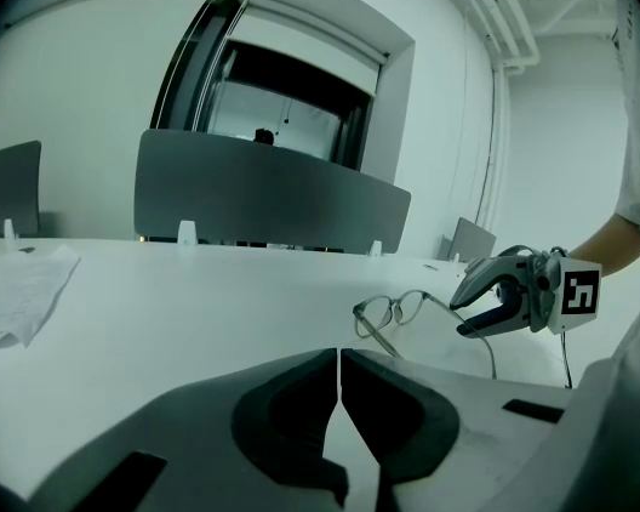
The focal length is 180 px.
Is the spot at pixel (314, 134) or the spot at pixel (404, 209) the nearer one? -> The spot at pixel (404, 209)
Between the spot at pixel (195, 289) and the spot at pixel (404, 209), how far is it (centimeters)? -> 67.7 centimeters
Need the farther of the spot at pixel (486, 121) and the spot at pixel (234, 175) from the camera. -> The spot at pixel (486, 121)
What's the depth of the spot at pixel (403, 214) in this frame (centimeters)? -> 64.5 centimeters
how much further back is the spot at pixel (195, 289) compared to the spot at pixel (344, 425)
I need it in centimeters. -> 13.1 centimeters
How far apart, point to point, are the spot at pixel (344, 425) and the spot at pixel (234, 175) (centimeters)? -> 48.6 centimeters
